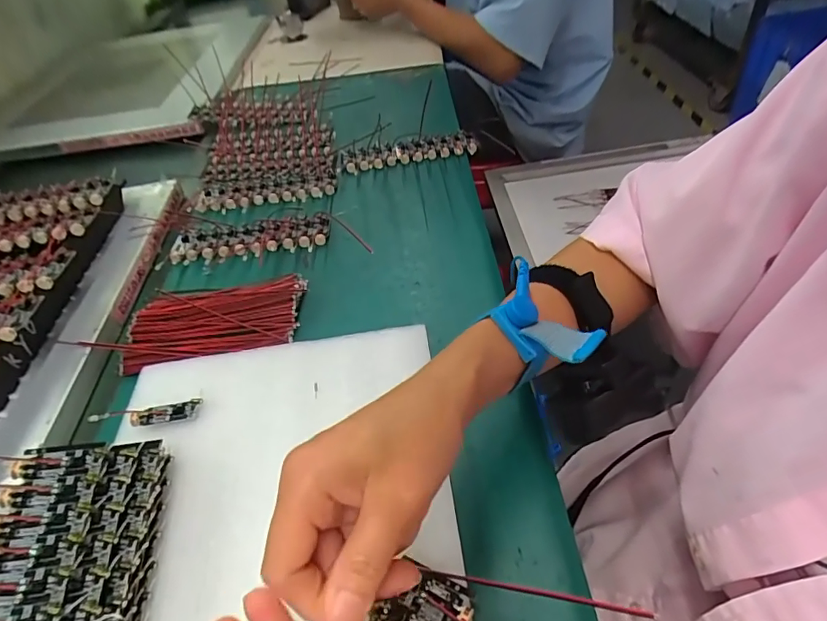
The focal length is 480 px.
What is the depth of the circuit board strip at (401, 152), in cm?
56.9
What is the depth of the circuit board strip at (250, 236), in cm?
47.9
